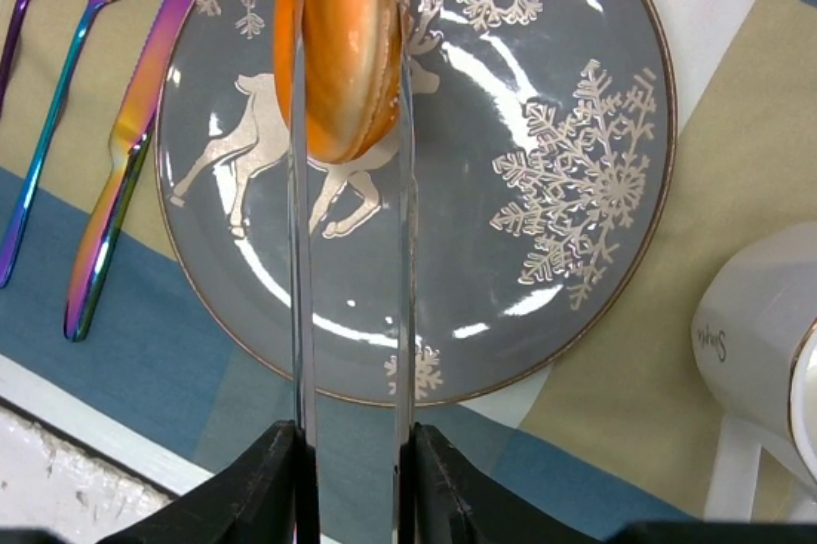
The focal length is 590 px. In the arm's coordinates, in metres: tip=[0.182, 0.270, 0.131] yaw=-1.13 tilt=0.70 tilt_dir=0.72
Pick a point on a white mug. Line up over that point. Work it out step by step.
White mug: at (774, 356)
Going straight down, the gripper lands at: (416, 353)
Error right in the image ~ 0.105 m
Error up in the image ~ 0.018 m
Image right, in the arm's axes = (cos(yaw), sin(yaw)) = (cos(-1.13), sin(-1.13)) = (0.427, -0.904)
Image up, in the arm's axes = (-sin(yaw), cos(yaw)) = (0.904, 0.427)
Move = error right * image right + error up * image up = 0.105 * (0.427, -0.904) + 0.018 * (0.904, 0.427) = (0.061, -0.087) m
New position = tip + move = (0.182, 0.270) + (0.061, -0.087) = (0.243, 0.183) m
Length of the move = sqrt(0.061**2 + (-0.087)**2) = 0.106 m
Lined up already (within 0.02 m)? 0.106 >= 0.02, so no
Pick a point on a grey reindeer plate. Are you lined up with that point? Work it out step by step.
Grey reindeer plate: at (537, 224)
Going straight down, the gripper lands at: (416, 353)
Error right in the image ~ 0.049 m
Error up in the image ~ 0.054 m
Image right, in the arm's axes = (cos(yaw), sin(yaw)) = (cos(-1.13), sin(-1.13)) = (0.427, -0.904)
Image up, in the arm's axes = (-sin(yaw), cos(yaw)) = (0.904, 0.427)
Move = error right * image right + error up * image up = 0.049 * (0.427, -0.904) + 0.054 * (0.904, 0.427) = (0.070, -0.021) m
New position = tip + move = (0.182, 0.270) + (0.070, -0.021) = (0.252, 0.249) m
Length of the move = sqrt(0.070**2 + (-0.021)**2) = 0.073 m
Lined up (within 0.02 m)? 0.073 >= 0.02, so no
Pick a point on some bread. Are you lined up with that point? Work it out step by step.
Bread: at (337, 76)
Going straight down, the gripper lands at: (416, 353)
Error right in the image ~ -0.019 m
Error up in the image ~ 0.103 m
Image right, in the arm's axes = (cos(yaw), sin(yaw)) = (cos(-1.13), sin(-1.13)) = (0.427, -0.904)
Image up, in the arm's axes = (-sin(yaw), cos(yaw)) = (0.904, 0.427)
Move = error right * image right + error up * image up = -0.019 * (0.427, -0.904) + 0.103 * (0.904, 0.427) = (0.085, 0.061) m
New position = tip + move = (0.182, 0.270) + (0.085, 0.061) = (0.267, 0.331) m
Length of the move = sqrt(0.085**2 + 0.061**2) = 0.105 m
Lined up (within 0.02 m)? 0.105 >= 0.02, so no
